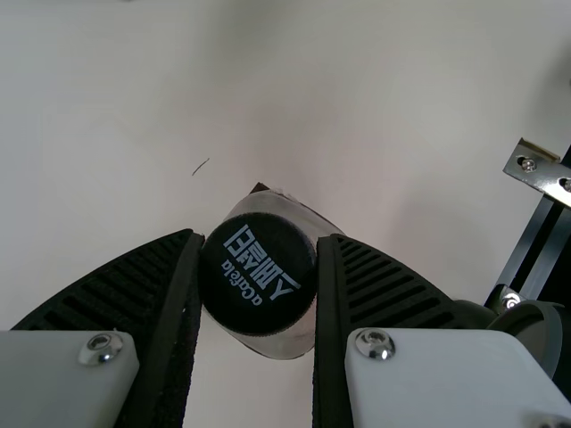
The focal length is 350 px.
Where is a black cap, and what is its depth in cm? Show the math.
Location: (256, 267)
Edge pixels: (257, 213), (257, 334)
Apparent span = 334 - 213 = 121 px
Real span: about 3.9 cm
Depth = focal length * real span / apparent span = 350 * 3.9 / 121 = 11.3 cm
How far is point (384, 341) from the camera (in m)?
0.066
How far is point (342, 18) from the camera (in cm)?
36.7
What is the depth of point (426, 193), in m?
0.318
